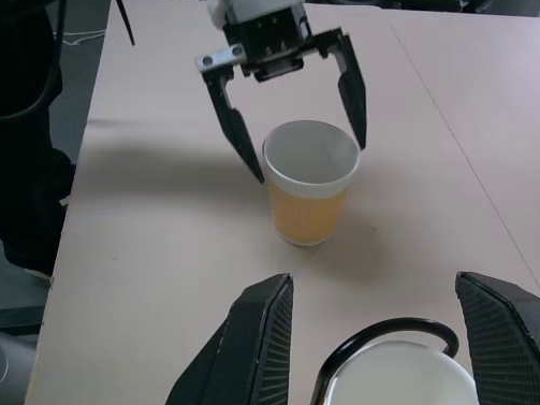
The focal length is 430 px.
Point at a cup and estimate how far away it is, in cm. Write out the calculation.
Position in the image: (310, 156)
Opposite edges: (306, 120), (324, 239)
Size in the image = √((324 − 306)² + (239 − 120)²) = 120 px
Real size ≈ 9.6 cm
Depth = focal length × real size ÷ size in the image = 430 × 9.6 ÷ 120 = 34.4 cm
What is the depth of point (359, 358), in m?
0.190
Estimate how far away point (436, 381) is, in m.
0.207
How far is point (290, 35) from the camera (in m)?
0.256
